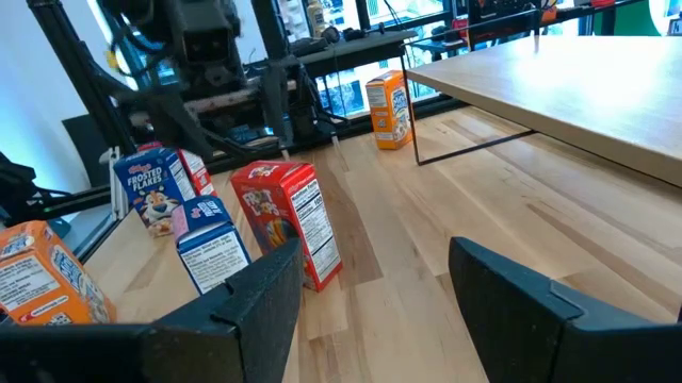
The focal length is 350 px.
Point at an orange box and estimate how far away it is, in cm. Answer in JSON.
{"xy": [387, 96], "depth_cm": 58.1}
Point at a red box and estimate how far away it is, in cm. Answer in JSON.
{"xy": [275, 186], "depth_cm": 29.0}
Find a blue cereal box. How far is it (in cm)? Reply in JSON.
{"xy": [211, 251], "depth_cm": 23.6}
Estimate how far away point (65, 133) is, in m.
3.159
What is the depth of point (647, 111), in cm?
19.0
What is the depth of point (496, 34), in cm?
229.3
